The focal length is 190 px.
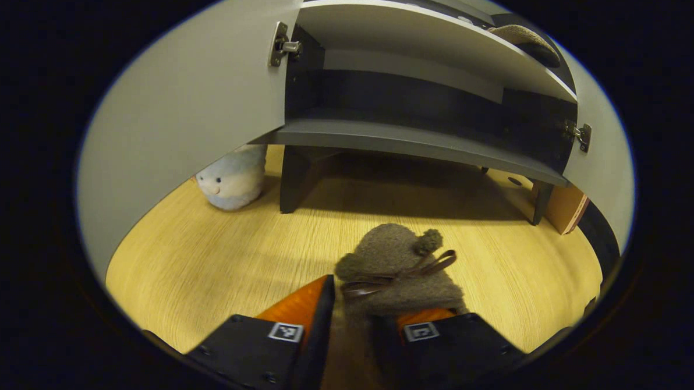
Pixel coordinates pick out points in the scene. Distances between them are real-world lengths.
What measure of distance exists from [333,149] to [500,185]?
45.5 cm

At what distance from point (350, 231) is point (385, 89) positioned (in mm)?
368

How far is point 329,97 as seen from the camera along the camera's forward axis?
0.386m

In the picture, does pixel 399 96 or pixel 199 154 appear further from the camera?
pixel 399 96

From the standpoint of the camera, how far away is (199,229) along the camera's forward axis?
201 millimetres

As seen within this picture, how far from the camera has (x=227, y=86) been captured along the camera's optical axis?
7.9 centimetres

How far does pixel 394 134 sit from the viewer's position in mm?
182

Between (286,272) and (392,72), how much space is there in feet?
1.566

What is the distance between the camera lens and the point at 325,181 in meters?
0.321

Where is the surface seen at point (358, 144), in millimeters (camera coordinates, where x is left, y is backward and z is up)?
(-11, -171, 55)

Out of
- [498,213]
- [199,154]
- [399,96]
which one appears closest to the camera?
[199,154]

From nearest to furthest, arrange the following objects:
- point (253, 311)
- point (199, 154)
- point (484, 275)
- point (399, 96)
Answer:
point (199, 154)
point (253, 311)
point (484, 275)
point (399, 96)

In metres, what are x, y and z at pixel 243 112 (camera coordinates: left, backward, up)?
(0.076, -0.108, 0.068)

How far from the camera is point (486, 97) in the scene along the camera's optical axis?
1.085ft

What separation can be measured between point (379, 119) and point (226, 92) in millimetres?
220

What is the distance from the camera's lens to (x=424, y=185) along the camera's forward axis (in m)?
0.337

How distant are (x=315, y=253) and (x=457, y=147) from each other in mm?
208

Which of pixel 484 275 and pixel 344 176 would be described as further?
pixel 344 176

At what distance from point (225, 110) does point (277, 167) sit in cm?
27.2

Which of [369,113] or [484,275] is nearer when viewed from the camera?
[484,275]

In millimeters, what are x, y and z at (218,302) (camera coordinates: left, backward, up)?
(132, -123, -122)

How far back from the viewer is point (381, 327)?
0.072 meters

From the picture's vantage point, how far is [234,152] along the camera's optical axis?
0.188 m
